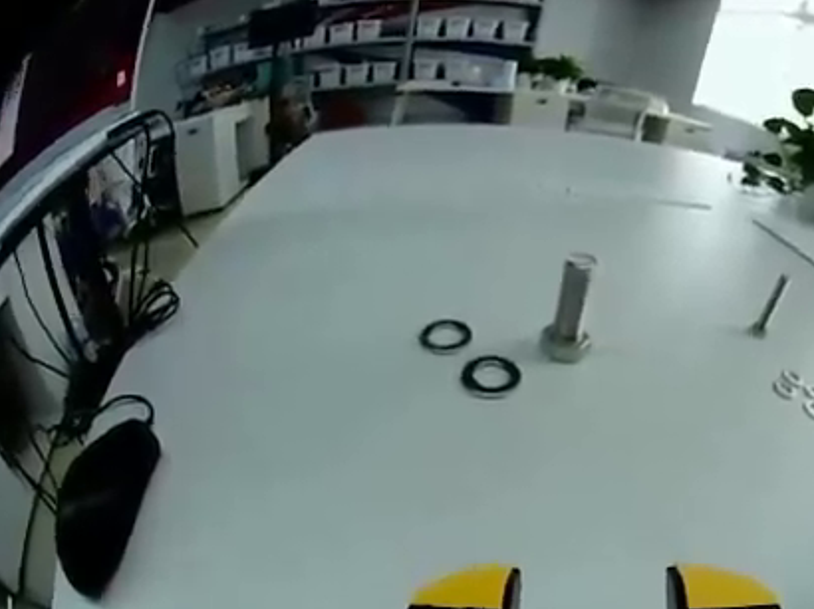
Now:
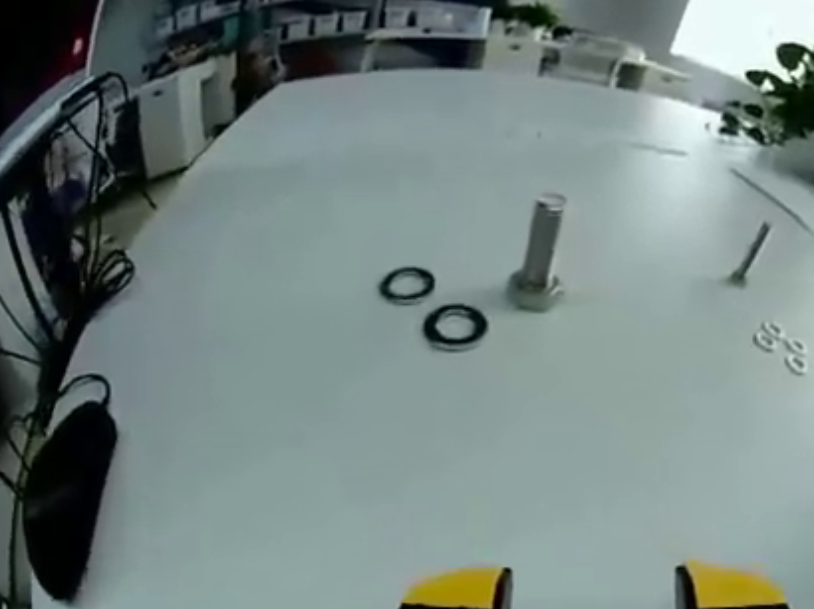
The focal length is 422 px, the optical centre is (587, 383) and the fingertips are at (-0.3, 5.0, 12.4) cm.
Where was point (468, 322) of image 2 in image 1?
[503, 372]
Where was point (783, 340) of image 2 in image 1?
[801, 387]
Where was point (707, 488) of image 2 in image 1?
[726, 526]
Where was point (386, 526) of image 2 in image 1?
[414, 550]
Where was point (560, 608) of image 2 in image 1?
out of view
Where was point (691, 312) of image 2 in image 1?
[714, 362]
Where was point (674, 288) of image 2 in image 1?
[698, 339]
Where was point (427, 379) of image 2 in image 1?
[460, 423]
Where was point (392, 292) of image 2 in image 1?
[431, 342]
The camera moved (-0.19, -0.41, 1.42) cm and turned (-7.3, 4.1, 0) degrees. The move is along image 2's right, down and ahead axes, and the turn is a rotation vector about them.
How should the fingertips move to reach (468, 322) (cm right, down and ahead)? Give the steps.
Match in image 1: (503, 372)
Lens distortion: small
Without the rotation = (503, 372) rotated by (7.3, -4.1, 0) degrees = (470, 317)
Parallax in y = 317 - 322 = -5 px, too small to triangulate
Depth by eye ≈ 23.5 cm
Right of the camera ≈ -6.9 cm
Down from the camera ≈ -3.6 cm
From the fingertips = (right, down, depth) - fingertips = (-6.9, -3.6, 23.5) - (-0.3, 5.0, 12.4) = (-6.6, -8.6, 11.1) cm
Would the fingertips close on that exact spot? no
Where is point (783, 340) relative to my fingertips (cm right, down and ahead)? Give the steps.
Match in image 1: (801, 387)
Lens distortion: too large to triangulate
Depth by eye ≈ 30.9 cm
Right of the camera ≈ 15.5 cm
Down from the camera ≈ -3.5 cm
From the fingertips = (right, down, depth) - fingertips = (15.5, -3.5, 30.9) - (-0.3, 5.0, 12.4) = (15.8, -8.5, 18.5) cm
Would the fingertips close on that exact spot? no
